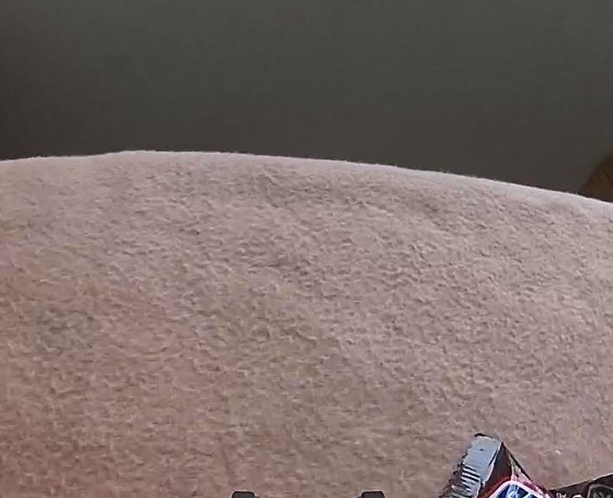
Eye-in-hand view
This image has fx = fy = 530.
[request] Is the separation between the spot at pixel (513, 480) and the camera under 30 cm? (yes/no)
[reply] Yes
[request] Straight-line distance, the spot at pixel (234, 409) to the spot at pixel (543, 236)? Round it.
[reply] About 15 cm
[request] For this image, determine the depth of the spot at pixel (31, 41). Round it.
[reply] About 55 cm
[request] Compared with the spot at pixel (543, 236), is the spot at pixel (29, 135) closer to the camera? (yes/no)
[reply] No
[request] So how far away from us is the spot at pixel (27, 497) in this picture? Round it.
[reply] About 11 cm
[request] Is it the spot at pixel (592, 338) or the spot at pixel (234, 409) that's farther from the camera?
[reply] The spot at pixel (592, 338)
